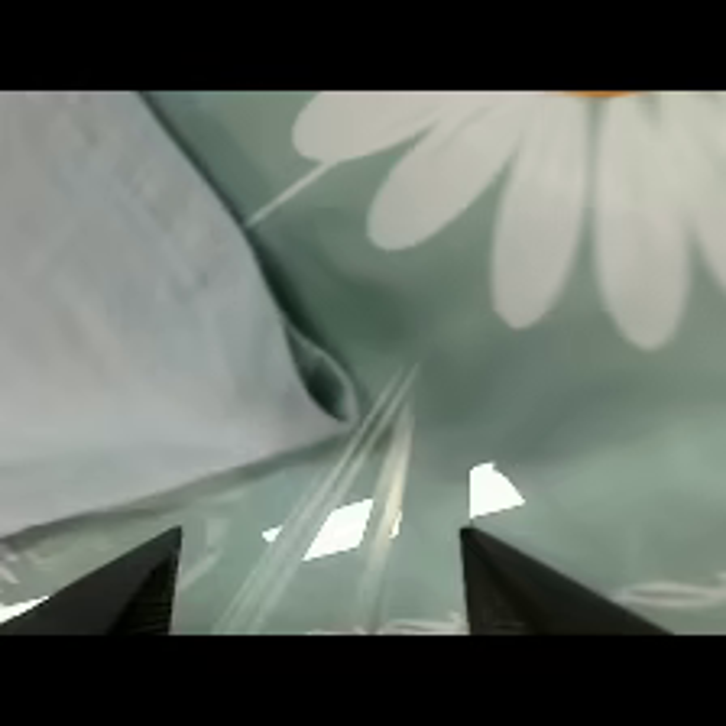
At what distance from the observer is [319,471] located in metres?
0.215

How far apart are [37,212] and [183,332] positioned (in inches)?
1.92

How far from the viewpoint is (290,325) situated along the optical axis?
18.6 cm

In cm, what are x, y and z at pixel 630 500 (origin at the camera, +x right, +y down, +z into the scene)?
(7.5, 2.3, 17.6)

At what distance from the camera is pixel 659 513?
0.175 metres

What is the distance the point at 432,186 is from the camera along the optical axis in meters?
0.149

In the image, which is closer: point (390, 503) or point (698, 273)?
point (698, 273)

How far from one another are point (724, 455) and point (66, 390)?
0.612 ft

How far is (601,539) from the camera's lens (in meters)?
0.187

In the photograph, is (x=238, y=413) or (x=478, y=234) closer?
(x=478, y=234)

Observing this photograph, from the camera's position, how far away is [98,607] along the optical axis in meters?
0.142

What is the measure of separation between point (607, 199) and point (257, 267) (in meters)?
0.080

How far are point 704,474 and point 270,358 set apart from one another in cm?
10.5

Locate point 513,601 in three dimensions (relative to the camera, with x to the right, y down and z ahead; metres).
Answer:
(0.042, 0.042, 0.158)

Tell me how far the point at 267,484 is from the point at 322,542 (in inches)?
1.06

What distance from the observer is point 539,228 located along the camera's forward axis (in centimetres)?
14.5

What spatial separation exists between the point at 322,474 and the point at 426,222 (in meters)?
0.088

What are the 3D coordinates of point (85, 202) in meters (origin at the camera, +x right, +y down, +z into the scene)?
(-0.058, -0.051, 0.188)

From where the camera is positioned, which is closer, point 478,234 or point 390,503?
point 478,234

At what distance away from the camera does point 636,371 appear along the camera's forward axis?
0.155 meters

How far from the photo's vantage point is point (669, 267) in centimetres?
14.0
